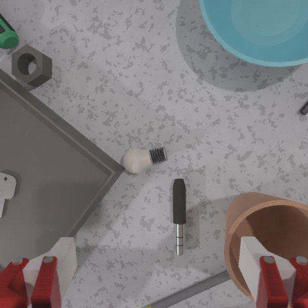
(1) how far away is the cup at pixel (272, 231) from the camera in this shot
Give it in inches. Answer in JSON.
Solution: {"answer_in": 9.1}
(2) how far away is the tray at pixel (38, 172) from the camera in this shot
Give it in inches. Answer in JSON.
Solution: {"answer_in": 10.4}
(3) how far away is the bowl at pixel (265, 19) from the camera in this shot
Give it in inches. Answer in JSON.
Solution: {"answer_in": 8.8}
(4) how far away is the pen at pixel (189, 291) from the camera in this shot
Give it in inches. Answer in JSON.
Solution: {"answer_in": 9.5}
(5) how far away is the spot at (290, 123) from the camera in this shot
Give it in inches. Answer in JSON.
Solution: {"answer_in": 9.0}
